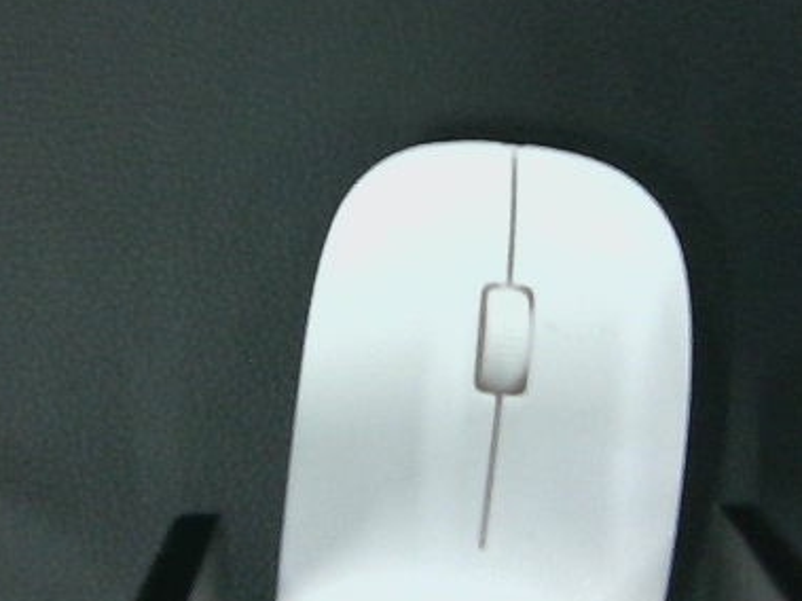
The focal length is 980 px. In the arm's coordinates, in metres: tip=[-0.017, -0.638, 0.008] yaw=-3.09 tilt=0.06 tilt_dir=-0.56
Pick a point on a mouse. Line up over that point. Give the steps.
Mouse: at (487, 447)
Going straight down, the gripper lands at: (463, 546)
Gap right in the image ≈ 0.004 m
Gap up in the image ≈ 0.021 m
Image right, in the arm's axes = (cos(yaw), sin(yaw)) = (cos(-3.09), sin(-3.09)) = (-0.999, -0.052)
Image up, in the arm's axes = (-sin(yaw), cos(yaw)) = (0.052, -0.999)
Move = gap right × image right + gap up × image up = 0.004 × (-0.999, -0.052) + 0.021 × (0.052, -0.999) = (-0.003, -0.021) m
New position = tip + move = (-0.017, -0.638) + (-0.003, -0.021) = (-0.020, -0.659) m
Distance to move = √((-0.003)² + (-0.021)²) = 0.021 m
Already lined up (within 0.02 m)? 0.021 ≥ 0.02, so no
